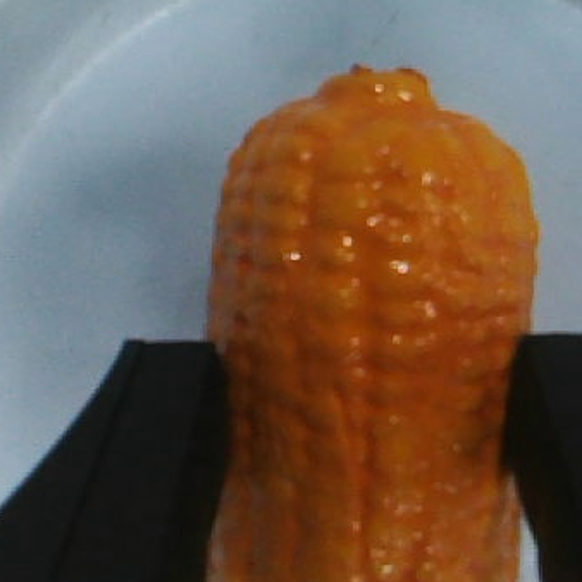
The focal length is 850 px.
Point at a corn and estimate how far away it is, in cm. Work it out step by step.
Location: (371, 295)
Edges: (210, 336), (515, 338)
Span in the image = sqrt((515 - 210)**2 + (338 - 336)**2) = 305 px
Real span ~ 4.0 cm
Depth = focal length * real span / span in the image = 850 * 4.0 / 305 = 11.1 cm
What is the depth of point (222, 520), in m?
0.11
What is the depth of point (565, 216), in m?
0.16
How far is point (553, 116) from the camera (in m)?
0.16
